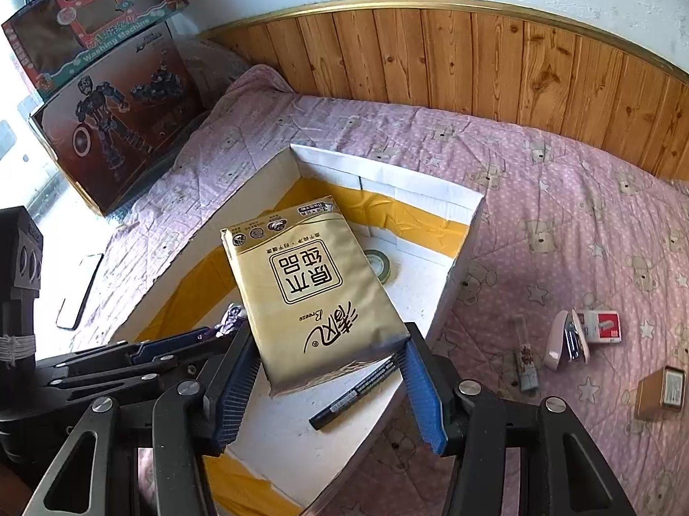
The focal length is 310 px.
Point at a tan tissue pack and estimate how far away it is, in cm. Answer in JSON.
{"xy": [322, 314], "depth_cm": 10.5}
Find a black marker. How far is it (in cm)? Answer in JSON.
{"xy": [327, 416], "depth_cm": 25.3}
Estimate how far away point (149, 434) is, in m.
0.06
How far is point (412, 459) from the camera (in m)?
0.22
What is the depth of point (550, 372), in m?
0.23
